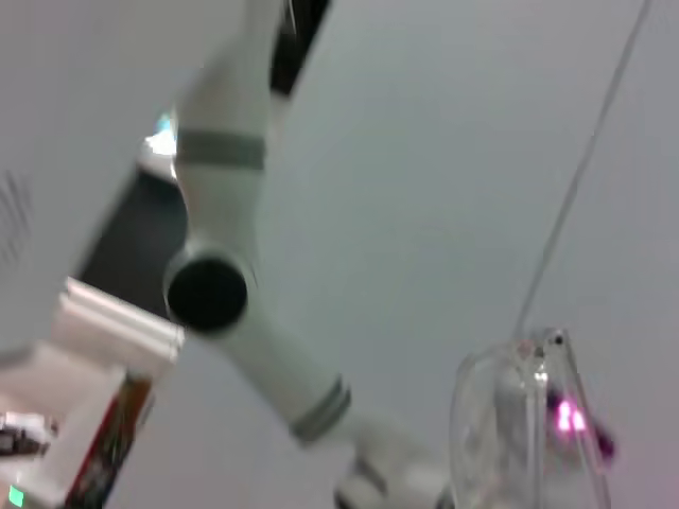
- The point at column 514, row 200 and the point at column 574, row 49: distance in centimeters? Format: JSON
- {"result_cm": 21.3}
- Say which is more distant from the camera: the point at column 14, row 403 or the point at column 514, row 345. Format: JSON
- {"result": "point at column 14, row 403"}
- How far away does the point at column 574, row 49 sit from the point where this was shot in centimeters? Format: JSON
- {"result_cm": 83.1}
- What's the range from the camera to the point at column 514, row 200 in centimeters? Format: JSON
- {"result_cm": 81.1}
